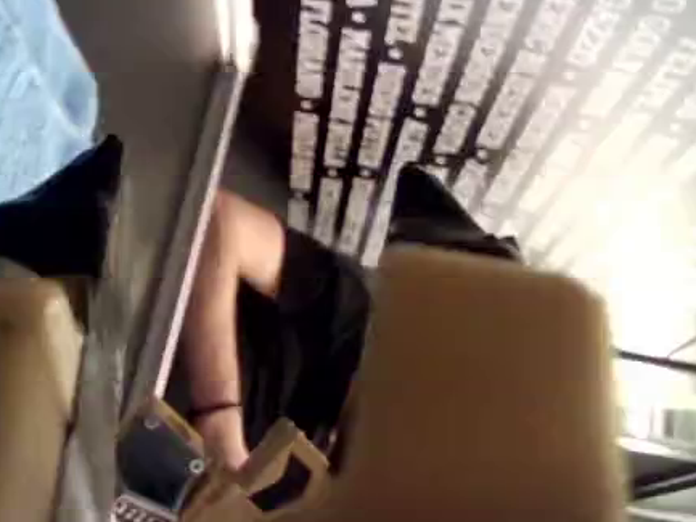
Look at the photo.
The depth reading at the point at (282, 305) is 1.14 metres.
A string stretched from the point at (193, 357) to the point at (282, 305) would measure 0.20 metres.
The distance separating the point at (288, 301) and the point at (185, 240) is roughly 0.47 metres.
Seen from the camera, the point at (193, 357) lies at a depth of 0.97 metres.
